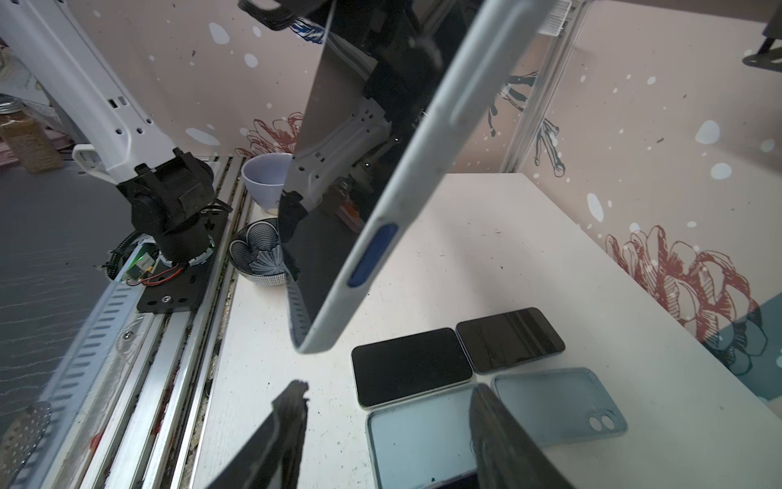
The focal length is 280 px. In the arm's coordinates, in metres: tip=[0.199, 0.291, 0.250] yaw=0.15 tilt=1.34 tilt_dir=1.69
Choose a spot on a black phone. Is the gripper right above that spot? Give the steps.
Black phone: pixel (503, 340)
Where the gripper would land: below the picture
Offset right in the picture ≈ 0.200 m
Offset up in the picture ≈ 0.170 m
Picture right, in the arm's axes = (cos(yaw), sin(yaw)) = (cos(0.15), sin(0.15)) = (0.989, 0.149)
Picture up, in the arm's axes = (-sin(yaw), cos(yaw)) = (-0.149, 0.989)
Move = offset right × picture right + offset up × picture up = 0.200 × (0.989, 0.149) + 0.170 × (-0.149, 0.989) = (0.172, 0.198) m
Target = tip + move = (0.199, 0.291) + (0.172, 0.198) = (0.371, 0.489) m
Length of the move = √(0.172² + 0.198²) = 0.262 m
Lined up (within 0.02 m)? 0.262 ≥ 0.02, so no
